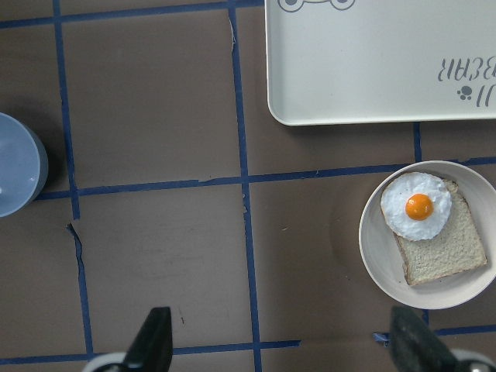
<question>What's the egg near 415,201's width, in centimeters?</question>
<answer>Somewhere near 9.1 centimeters.</answer>
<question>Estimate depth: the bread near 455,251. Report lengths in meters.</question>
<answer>It's about 0.479 meters away.</answer>
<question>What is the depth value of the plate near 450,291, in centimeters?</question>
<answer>Roughly 48.7 centimeters from the viewpoint.</answer>
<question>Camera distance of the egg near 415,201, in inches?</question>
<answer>I'd say 18.2 inches.</answer>
